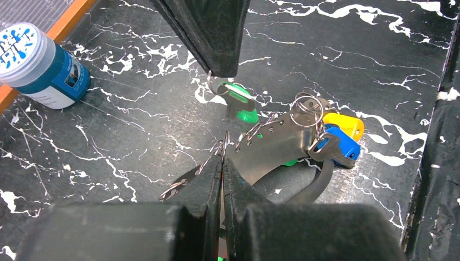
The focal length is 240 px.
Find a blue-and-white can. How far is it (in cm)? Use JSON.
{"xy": [40, 70], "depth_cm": 22.6}
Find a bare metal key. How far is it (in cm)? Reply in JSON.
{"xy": [325, 150], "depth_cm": 18.3}
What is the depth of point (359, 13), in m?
0.254
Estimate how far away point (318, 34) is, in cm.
25.3
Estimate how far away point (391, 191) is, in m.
0.189
